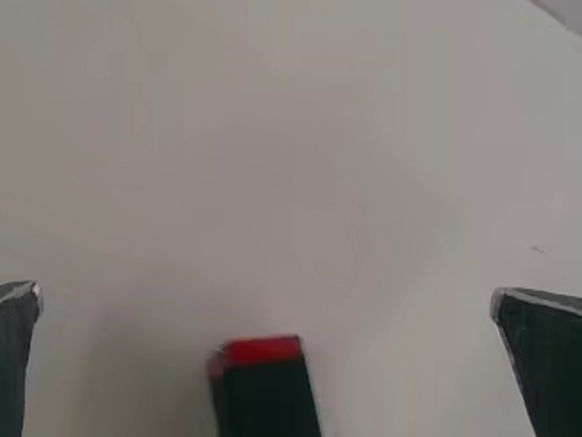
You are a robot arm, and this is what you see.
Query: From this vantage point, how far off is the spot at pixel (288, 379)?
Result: ~4.5 in
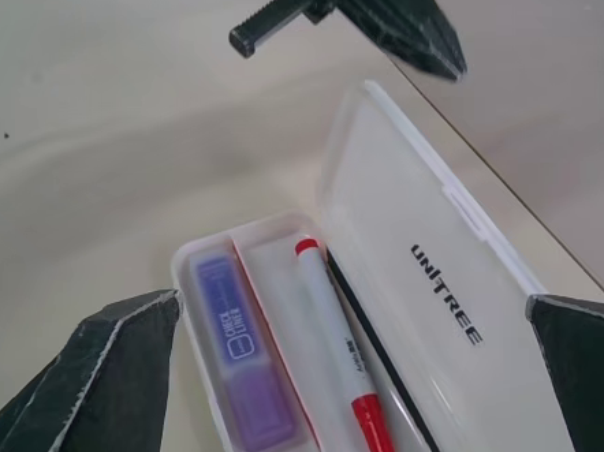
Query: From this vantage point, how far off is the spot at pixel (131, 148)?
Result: ~14.4 in
